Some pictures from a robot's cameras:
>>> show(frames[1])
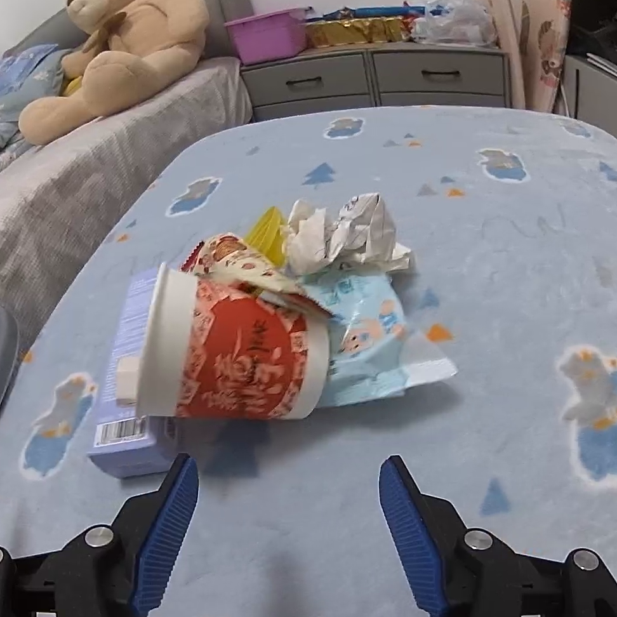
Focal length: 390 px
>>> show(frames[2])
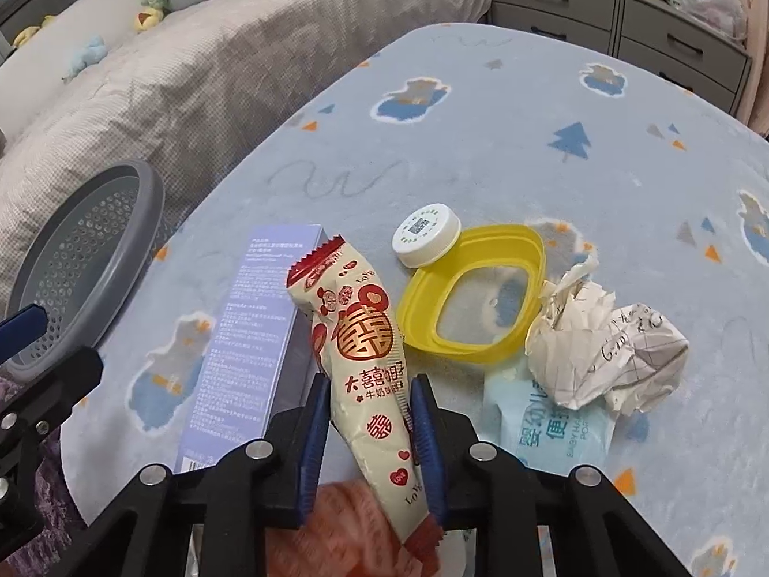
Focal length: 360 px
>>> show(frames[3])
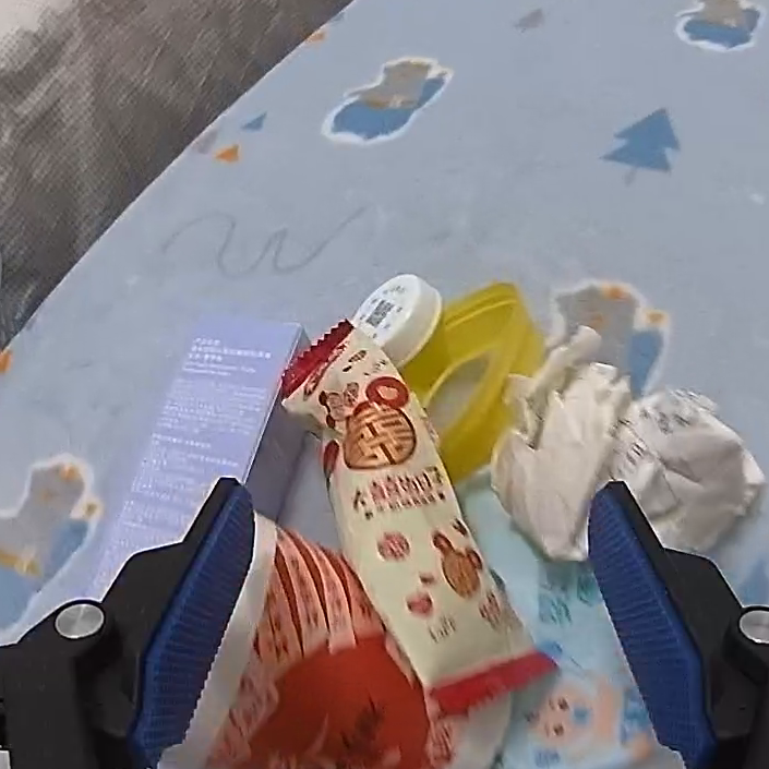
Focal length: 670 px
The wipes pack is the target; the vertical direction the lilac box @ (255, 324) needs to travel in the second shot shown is down.
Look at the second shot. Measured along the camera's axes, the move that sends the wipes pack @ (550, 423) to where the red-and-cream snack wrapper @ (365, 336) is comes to 7 centimetres to the left, 3 centimetres up and 0 centimetres forward.
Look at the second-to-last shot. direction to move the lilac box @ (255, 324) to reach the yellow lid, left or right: right
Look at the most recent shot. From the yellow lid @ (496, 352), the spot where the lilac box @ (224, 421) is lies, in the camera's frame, 9 centimetres to the left, 2 centimetres down and 2 centimetres forward.
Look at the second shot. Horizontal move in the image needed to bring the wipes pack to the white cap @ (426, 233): left.
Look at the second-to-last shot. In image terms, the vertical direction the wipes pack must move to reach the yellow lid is up.
